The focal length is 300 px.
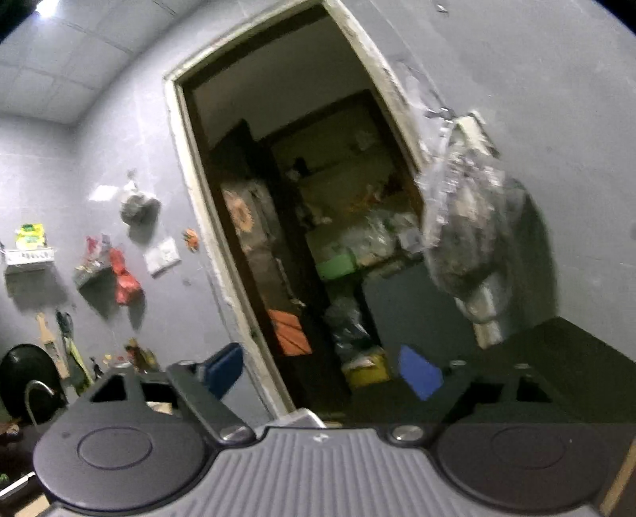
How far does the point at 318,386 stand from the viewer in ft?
5.170

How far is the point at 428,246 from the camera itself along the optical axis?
51.4cm

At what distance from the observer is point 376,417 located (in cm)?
45.3

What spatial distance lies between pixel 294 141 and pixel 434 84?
1.582 meters

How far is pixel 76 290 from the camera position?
101.6 centimetres

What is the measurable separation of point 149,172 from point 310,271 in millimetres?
1168

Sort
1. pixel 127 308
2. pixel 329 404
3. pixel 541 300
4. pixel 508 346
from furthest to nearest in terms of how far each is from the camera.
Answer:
pixel 329 404
pixel 127 308
pixel 541 300
pixel 508 346

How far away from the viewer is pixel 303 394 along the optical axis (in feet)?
3.509

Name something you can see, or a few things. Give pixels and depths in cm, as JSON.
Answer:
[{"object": "doorway", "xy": [318, 239], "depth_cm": 207.6}, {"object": "plastic bag", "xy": [465, 231], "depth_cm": 47.3}]

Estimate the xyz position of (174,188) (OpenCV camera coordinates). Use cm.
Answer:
(-54.1, -32.1, 94.5)

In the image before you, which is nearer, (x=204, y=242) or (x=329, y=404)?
(x=204, y=242)

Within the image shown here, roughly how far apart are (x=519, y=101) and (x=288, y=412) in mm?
1064

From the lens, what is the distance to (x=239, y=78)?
4.384 feet

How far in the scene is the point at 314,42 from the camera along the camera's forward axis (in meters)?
1.247

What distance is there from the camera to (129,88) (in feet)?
3.149

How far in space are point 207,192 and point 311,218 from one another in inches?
44.86

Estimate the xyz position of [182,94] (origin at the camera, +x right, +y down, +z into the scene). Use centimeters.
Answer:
(-59.1, -76.4, 96.3)

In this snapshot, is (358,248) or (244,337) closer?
(244,337)
